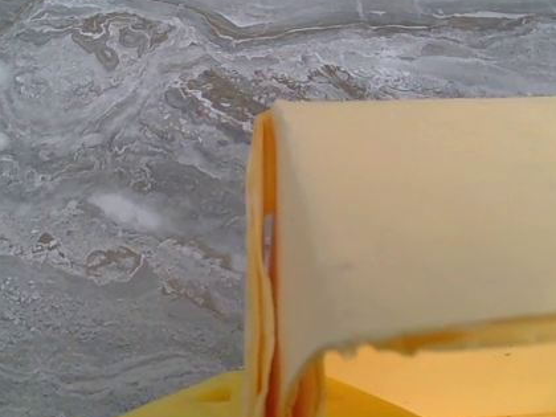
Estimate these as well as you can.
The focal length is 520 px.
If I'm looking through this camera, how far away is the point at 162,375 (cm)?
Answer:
Close to 18.2 cm.
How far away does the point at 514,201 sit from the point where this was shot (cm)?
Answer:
I'd estimate 6.4 cm.
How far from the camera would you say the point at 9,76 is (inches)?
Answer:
Roughly 10.1 in.
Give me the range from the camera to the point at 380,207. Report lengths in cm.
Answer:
The camera is 6.3 cm from the point at 380,207.
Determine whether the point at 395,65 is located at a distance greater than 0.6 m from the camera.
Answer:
No
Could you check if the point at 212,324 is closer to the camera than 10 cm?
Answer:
No
